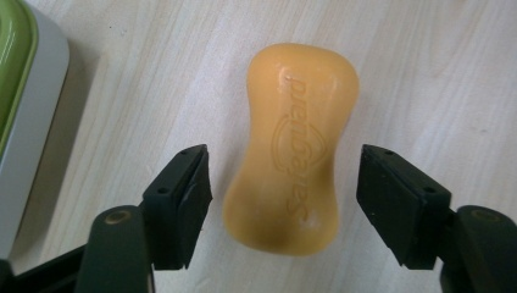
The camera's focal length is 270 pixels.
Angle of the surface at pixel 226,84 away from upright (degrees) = 90
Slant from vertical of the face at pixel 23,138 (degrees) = 3
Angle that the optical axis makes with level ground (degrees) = 86
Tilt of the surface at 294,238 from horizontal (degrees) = 13
